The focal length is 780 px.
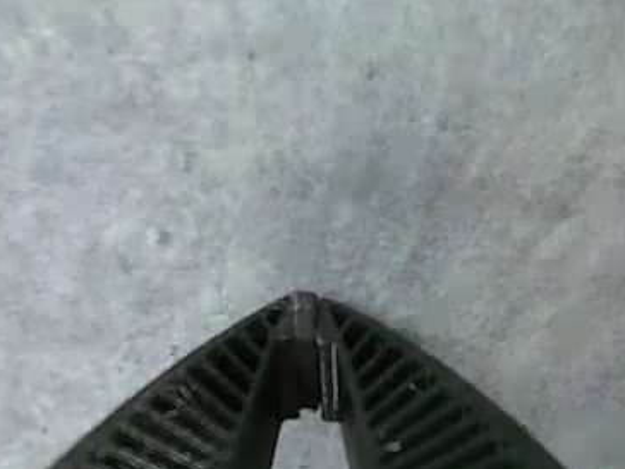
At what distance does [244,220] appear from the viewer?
0.121 metres

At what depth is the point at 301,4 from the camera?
11.3cm

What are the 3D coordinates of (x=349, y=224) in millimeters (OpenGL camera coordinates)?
(6, 2, -120)

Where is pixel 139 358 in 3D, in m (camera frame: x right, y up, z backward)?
(-0.027, -0.019, -0.126)

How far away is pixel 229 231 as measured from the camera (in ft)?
0.397

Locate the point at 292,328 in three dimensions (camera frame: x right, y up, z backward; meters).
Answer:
(-0.003, -0.014, -0.115)

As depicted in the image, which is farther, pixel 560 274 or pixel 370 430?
pixel 560 274

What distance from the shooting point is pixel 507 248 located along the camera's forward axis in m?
0.121

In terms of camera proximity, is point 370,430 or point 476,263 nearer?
point 370,430

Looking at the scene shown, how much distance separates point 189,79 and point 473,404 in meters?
0.061

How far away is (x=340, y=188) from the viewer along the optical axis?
0.119m

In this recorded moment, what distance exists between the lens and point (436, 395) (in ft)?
0.333

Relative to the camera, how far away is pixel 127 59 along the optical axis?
0.377 ft

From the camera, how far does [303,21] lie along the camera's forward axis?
11.3 cm

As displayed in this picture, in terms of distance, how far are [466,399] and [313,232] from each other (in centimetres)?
3.6

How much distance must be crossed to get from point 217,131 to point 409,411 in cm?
5.0

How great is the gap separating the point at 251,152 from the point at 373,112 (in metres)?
0.019

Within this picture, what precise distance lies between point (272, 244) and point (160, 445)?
3.7 centimetres

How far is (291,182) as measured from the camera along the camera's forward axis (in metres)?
0.119

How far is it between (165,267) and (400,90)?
4.5 cm

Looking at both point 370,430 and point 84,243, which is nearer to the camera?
point 370,430
